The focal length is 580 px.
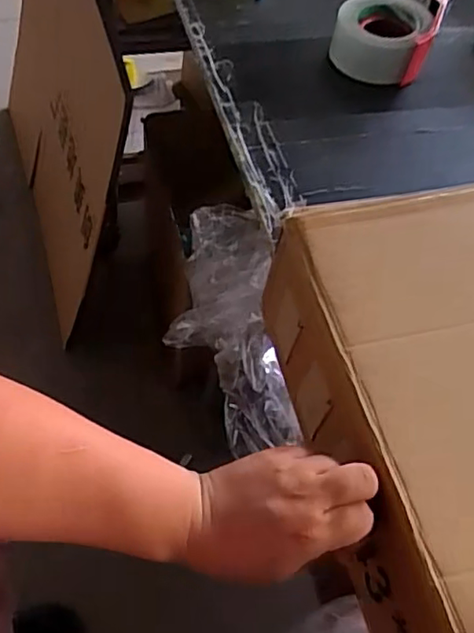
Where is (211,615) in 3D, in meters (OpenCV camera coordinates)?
(-0.046, 0.564, 1.032)

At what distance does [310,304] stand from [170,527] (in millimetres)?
200

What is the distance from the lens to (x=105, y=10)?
3.914 feet

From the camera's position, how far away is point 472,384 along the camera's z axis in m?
0.425

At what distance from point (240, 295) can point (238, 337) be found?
0.074 m

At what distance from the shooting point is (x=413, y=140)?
782mm

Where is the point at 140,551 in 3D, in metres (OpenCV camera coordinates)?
(-0.062, 0.152, 0.352)

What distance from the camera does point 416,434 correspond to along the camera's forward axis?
0.393 metres

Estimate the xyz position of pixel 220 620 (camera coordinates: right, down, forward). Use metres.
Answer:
(-0.030, 0.569, 1.022)

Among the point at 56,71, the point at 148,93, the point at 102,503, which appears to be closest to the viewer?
the point at 102,503

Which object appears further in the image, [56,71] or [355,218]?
[56,71]

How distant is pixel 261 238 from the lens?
34.25 inches

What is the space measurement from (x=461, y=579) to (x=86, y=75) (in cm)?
130.7

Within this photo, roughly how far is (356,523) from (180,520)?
109 millimetres

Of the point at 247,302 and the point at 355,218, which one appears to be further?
the point at 247,302

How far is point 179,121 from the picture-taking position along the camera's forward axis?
1354mm

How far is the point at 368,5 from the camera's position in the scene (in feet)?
2.743

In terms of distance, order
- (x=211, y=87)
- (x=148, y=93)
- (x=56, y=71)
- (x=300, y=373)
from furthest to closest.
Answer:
1. (x=148, y=93)
2. (x=56, y=71)
3. (x=211, y=87)
4. (x=300, y=373)

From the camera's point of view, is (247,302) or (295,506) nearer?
(295,506)

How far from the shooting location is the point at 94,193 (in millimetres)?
1493

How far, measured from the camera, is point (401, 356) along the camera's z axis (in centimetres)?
42.6

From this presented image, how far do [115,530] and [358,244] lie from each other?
282mm

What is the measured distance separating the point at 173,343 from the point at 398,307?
50.2 cm
